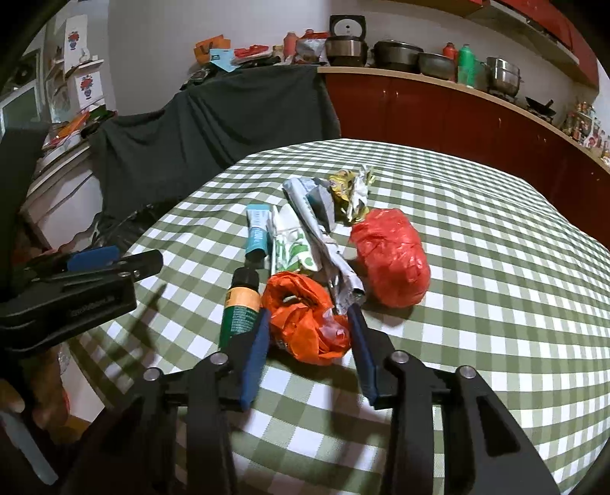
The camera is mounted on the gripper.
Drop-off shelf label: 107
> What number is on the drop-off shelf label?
The drop-off shelf label is 107.
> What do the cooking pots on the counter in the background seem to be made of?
Mostly shiny metal
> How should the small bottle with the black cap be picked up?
Grip it gently around its sides and keep it upright so it doesn't tip or leak.
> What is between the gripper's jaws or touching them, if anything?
A crumpled orange plastic bag
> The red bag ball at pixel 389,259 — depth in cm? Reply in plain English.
The camera depth at the red bag ball at pixel 389,259 is 12.9 cm.
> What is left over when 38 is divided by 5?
A remainder of 3
